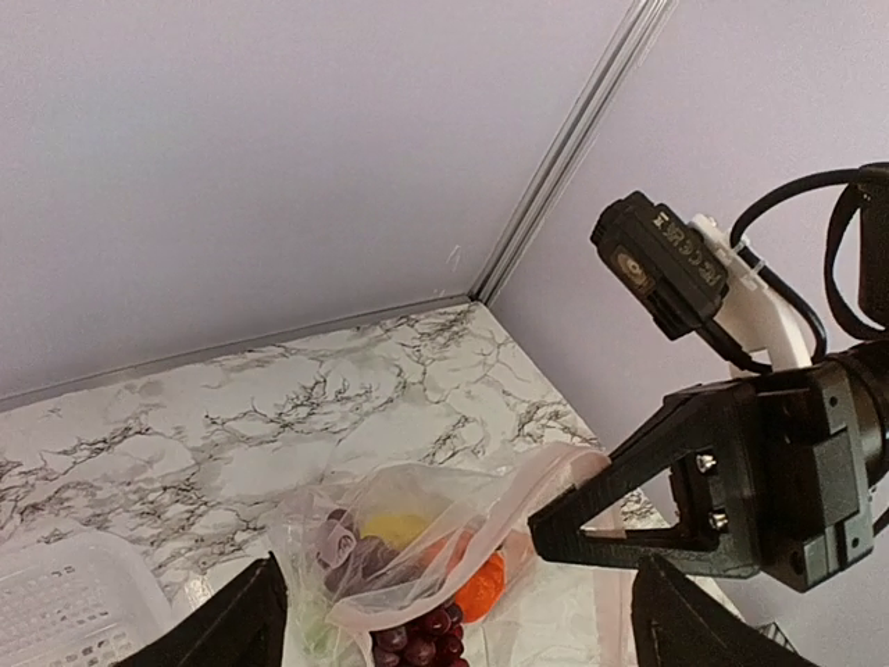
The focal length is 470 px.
The displacement from the fingertips to the white basket at (81,600) in the end-effector frame is 28 centimetres to the left, 19 centimetres down and 7 centimetres forward.
